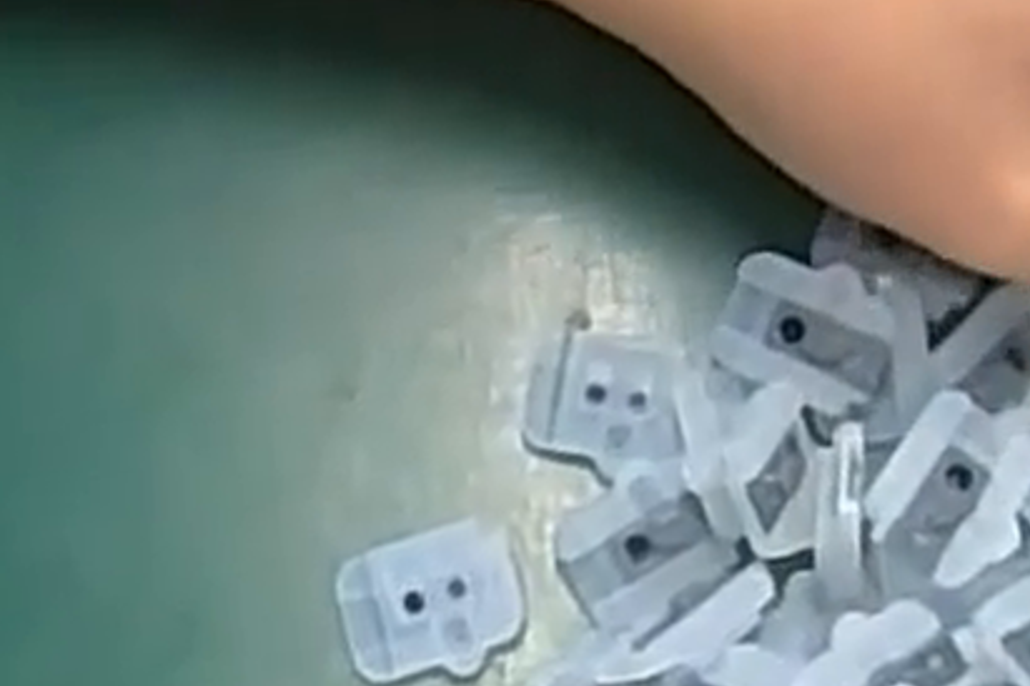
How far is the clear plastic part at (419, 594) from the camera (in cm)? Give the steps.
Opposite edges: (335, 601), (525, 601)
Real size ≈ 2.3 cm
Size in pixels = 525 - 335 = 190 px
Focal length ≈ 1990 px
Depth = focal length * real size / size in pixels = 1990 * 2.3 / 190 = 24.1 cm
